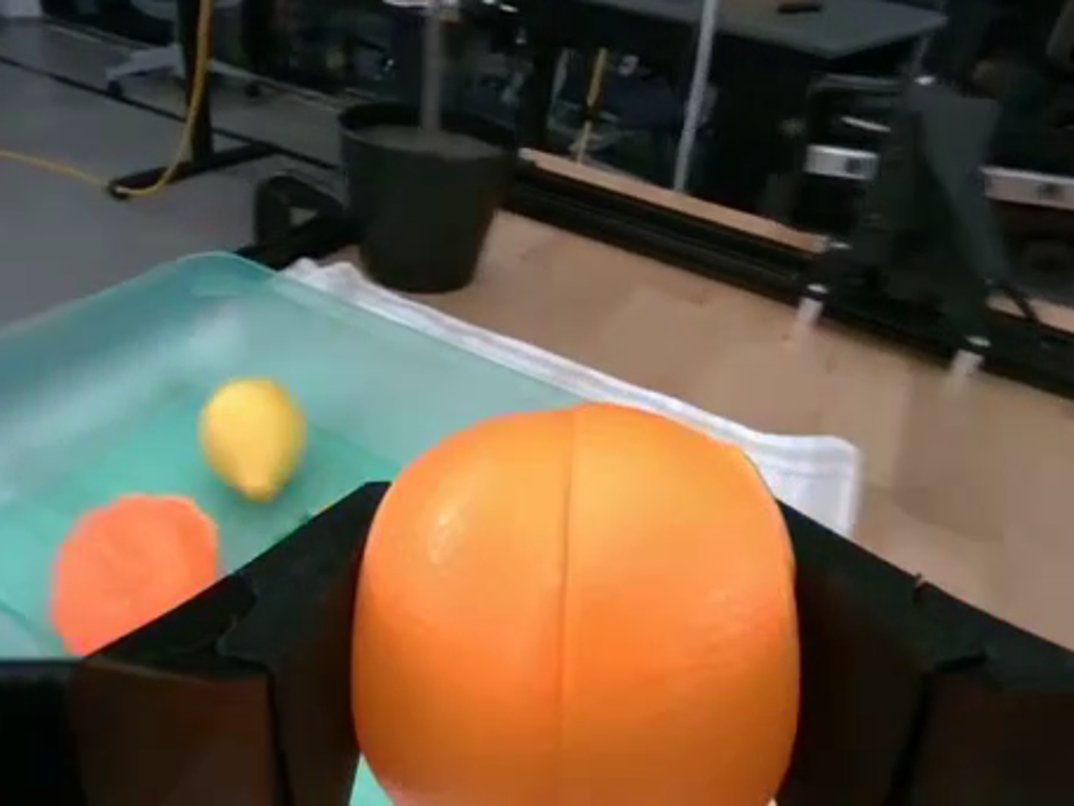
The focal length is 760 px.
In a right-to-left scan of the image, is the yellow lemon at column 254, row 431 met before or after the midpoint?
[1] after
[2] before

1

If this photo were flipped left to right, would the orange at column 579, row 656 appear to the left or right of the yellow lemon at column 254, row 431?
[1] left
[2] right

1

